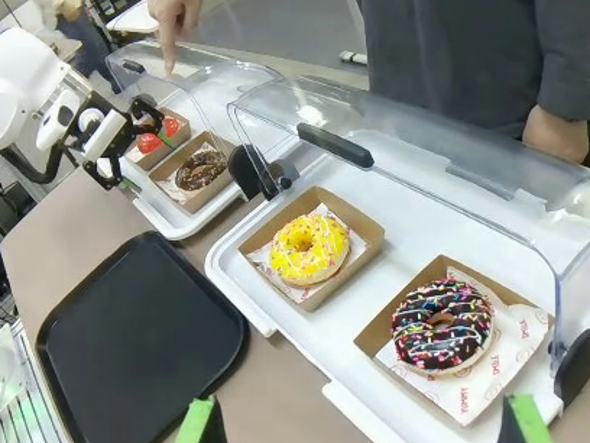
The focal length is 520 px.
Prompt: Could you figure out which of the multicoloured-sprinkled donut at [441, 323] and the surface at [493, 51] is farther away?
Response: The surface at [493, 51]

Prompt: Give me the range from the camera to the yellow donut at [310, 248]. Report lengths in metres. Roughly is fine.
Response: 0.60 m

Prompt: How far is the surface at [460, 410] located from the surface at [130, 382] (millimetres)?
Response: 400 mm

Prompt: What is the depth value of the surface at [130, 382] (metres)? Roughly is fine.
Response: 0.61 m

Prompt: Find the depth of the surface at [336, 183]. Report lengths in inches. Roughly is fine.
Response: 27 in

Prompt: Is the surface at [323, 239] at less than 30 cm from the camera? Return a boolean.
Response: False

